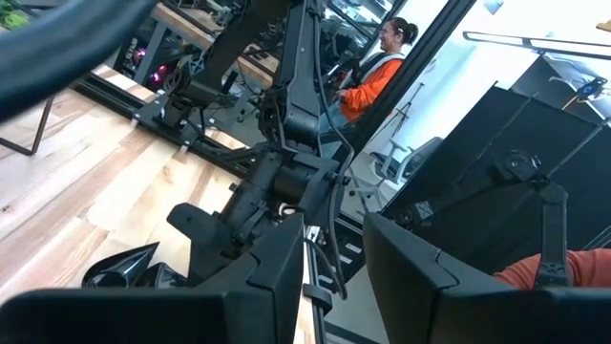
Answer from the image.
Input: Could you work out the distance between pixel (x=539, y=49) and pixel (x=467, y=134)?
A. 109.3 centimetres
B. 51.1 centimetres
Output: A
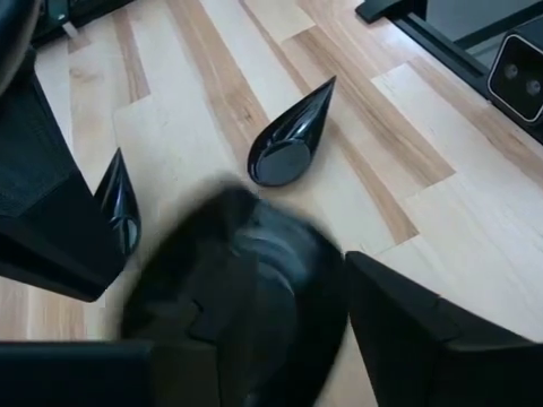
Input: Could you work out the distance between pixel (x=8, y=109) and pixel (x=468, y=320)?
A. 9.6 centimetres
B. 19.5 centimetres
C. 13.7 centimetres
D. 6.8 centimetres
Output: C
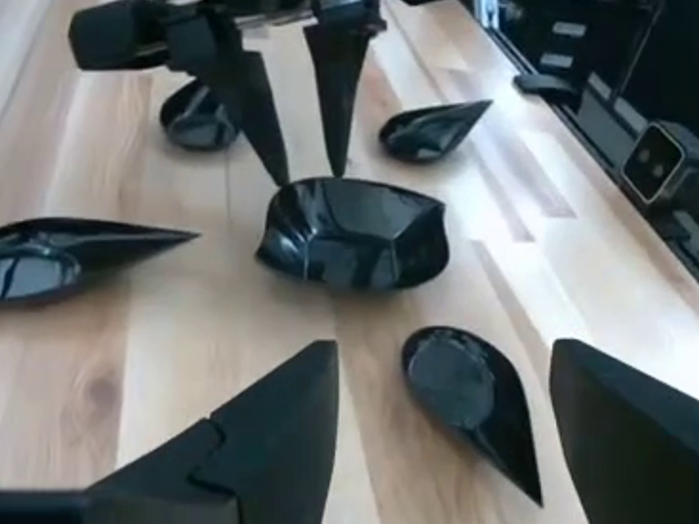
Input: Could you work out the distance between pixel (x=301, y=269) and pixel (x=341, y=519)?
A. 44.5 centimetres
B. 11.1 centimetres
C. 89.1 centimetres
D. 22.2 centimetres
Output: B
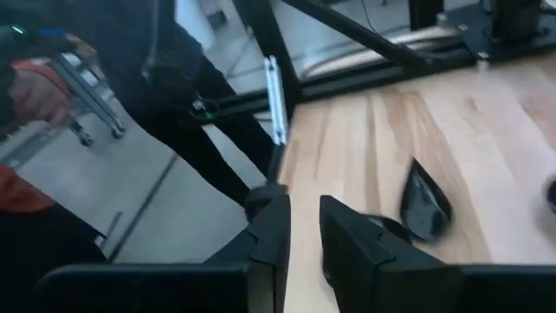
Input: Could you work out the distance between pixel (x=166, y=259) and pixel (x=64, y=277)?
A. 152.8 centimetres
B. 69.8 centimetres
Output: A
